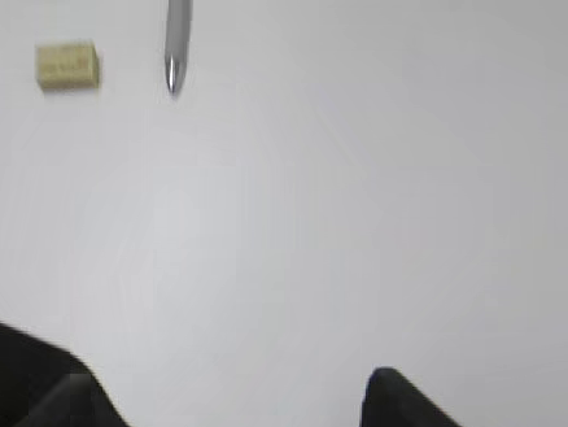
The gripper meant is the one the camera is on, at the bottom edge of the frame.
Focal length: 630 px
[request] Say whether the arm needs to shift left or right to align with the grey-and-white pen @ <177, 39>. Use a full sentence.
[reply] To bring the tool in line with the grey-and-white pen @ <177, 39>, nudge it left.
[request] How far in the gripper's pointing direction does the grey-and-white pen @ <177, 39> lie beyond the fingertips, in millimeters? Roughly is fine. Use a full sentence.
[reply] Depth-wise, along the approach, the grey-and-white pen @ <177, 39> lies in front of the fingers by 280 millimetres.
[request] Looking at this wrist-camera photo, should the end effector go up or down to be pointed right at the grey-and-white pen @ <177, 39>? Use a full sentence.
[reply] Judging by the wrist camera, the tool tip reaches alignment with the grey-and-white pen @ <177, 39> by moving up.
